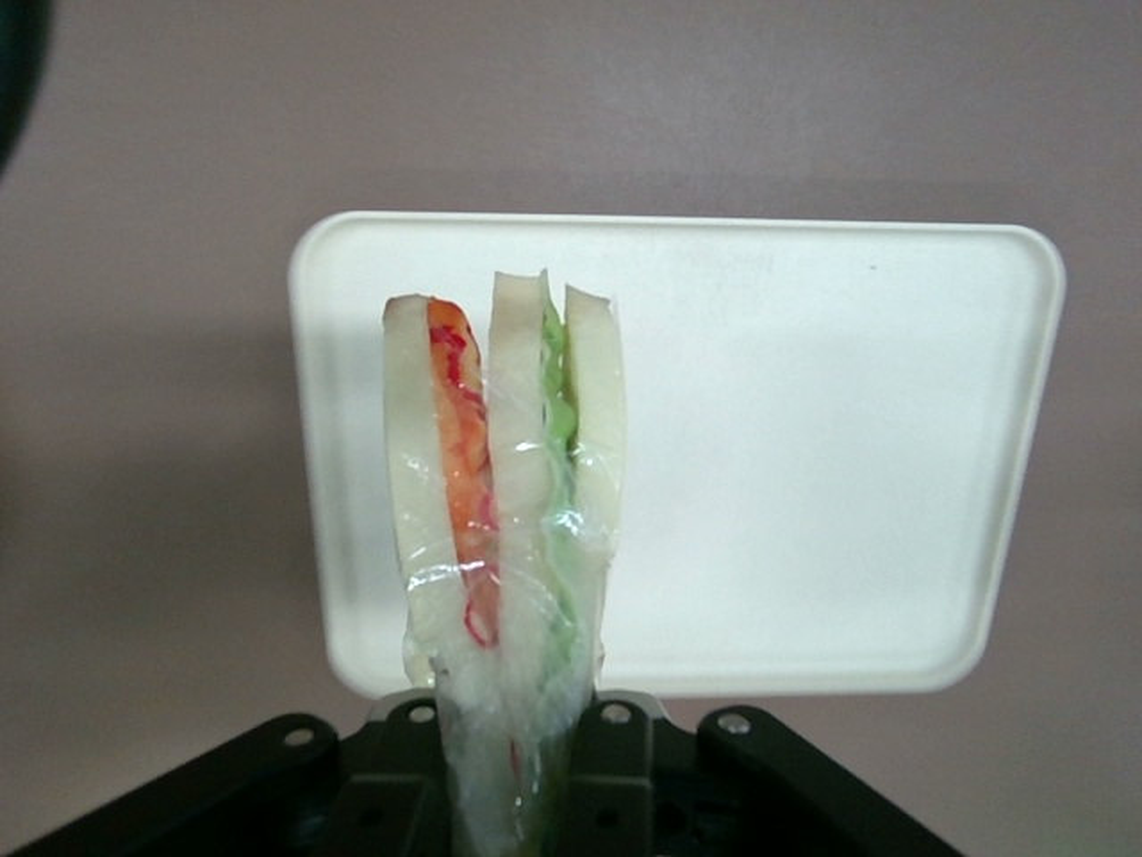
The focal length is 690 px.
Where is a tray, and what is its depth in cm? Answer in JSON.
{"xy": [821, 466], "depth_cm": 37.5}
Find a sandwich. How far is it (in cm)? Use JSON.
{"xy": [505, 516], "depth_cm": 12.0}
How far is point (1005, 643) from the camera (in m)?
0.414
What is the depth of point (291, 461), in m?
0.366
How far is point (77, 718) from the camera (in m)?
0.409
